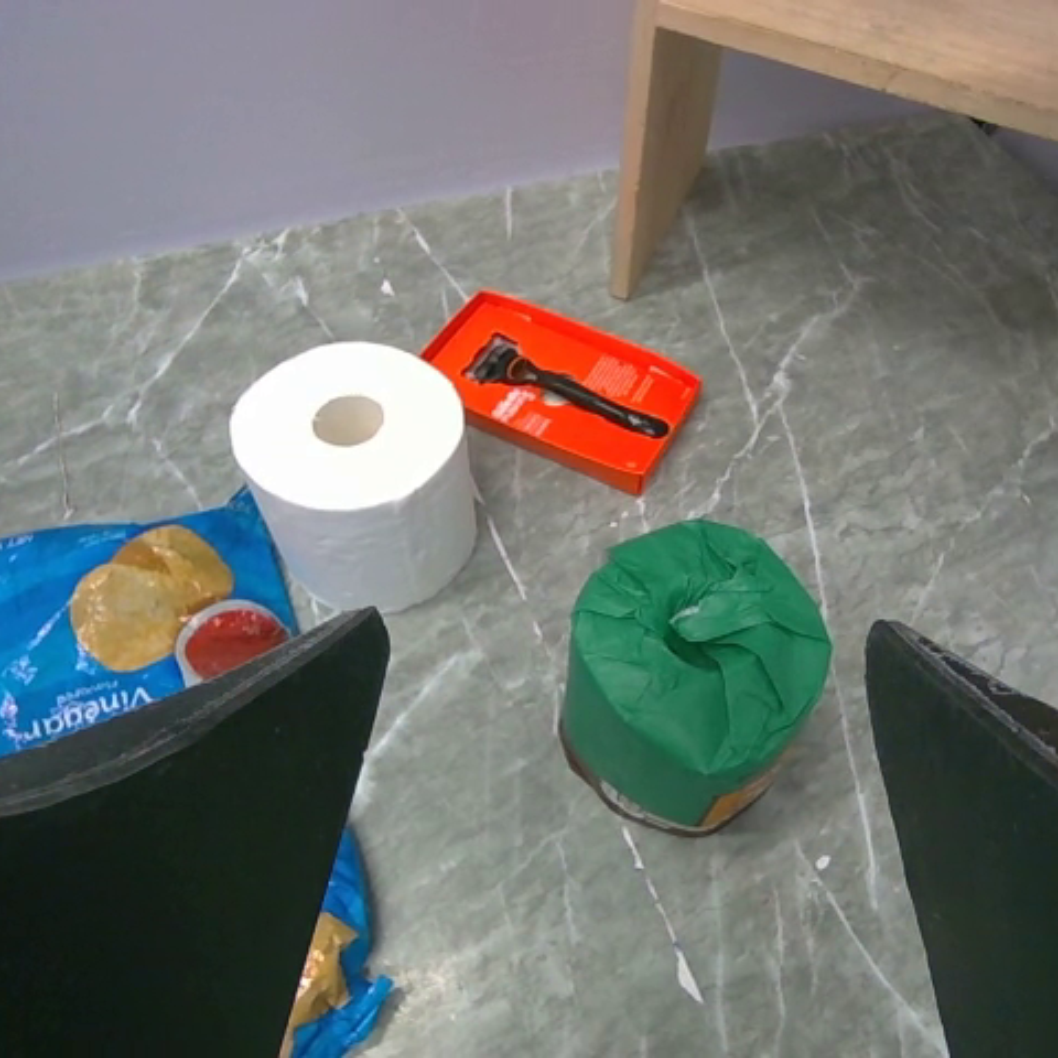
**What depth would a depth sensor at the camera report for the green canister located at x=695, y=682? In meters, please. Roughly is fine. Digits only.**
0.35

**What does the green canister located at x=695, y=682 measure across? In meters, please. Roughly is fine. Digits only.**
0.11

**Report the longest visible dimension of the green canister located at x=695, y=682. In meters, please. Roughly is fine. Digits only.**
0.15

